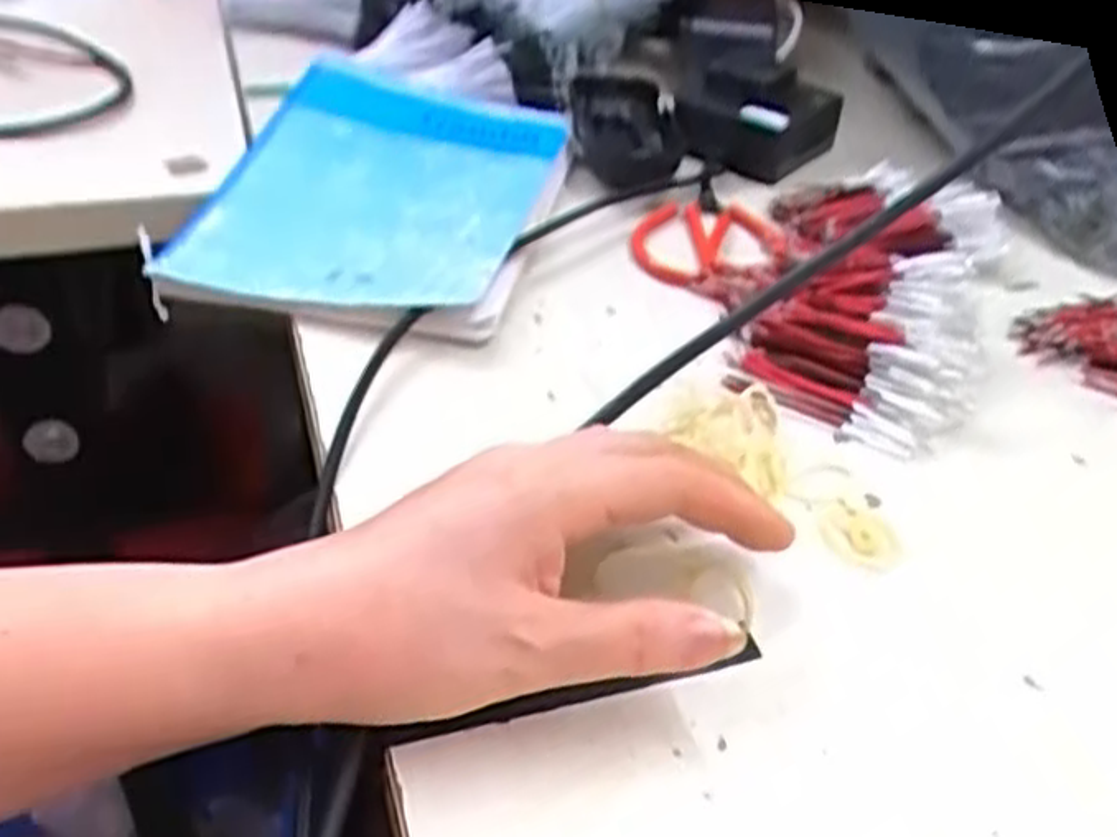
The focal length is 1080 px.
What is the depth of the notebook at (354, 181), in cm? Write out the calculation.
Edge pixels: (144, 255), (506, 252)
Physical size ≈ 18.4 cm
Size in pixels = √((506 - 144)² + (255 - 252)²) = 362 px
Distance = focal length × physical size / size in pixels = 1080 × 18.4 / 362 = 54.9 cm
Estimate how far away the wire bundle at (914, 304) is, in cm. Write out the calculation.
Edge pixels: (967, 182), (884, 453)
Physical size ≈ 13.1 cm
Size in pixels = √((967 - 884)² + (453 - 182)²) = 283 px
Distance = focal length × physical size / size in pixels = 1080 × 13.1 / 283 = 50.0 cm
